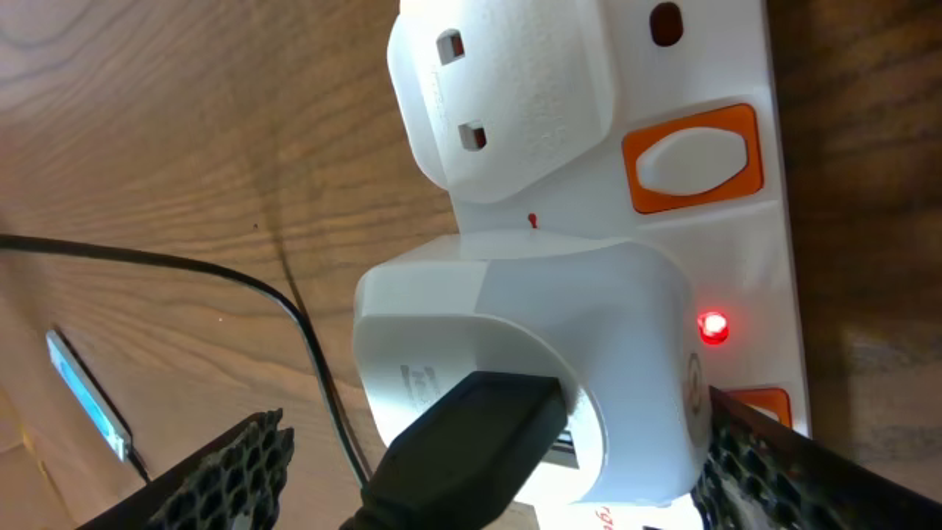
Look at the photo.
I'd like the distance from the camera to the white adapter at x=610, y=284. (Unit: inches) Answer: 2.8 inches
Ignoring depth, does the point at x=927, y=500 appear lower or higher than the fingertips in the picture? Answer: lower
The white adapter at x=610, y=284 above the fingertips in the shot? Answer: yes
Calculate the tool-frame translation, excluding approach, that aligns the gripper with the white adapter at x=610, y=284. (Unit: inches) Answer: right: 0.9 inches and up: 1.5 inches
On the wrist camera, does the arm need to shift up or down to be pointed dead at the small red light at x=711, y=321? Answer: up
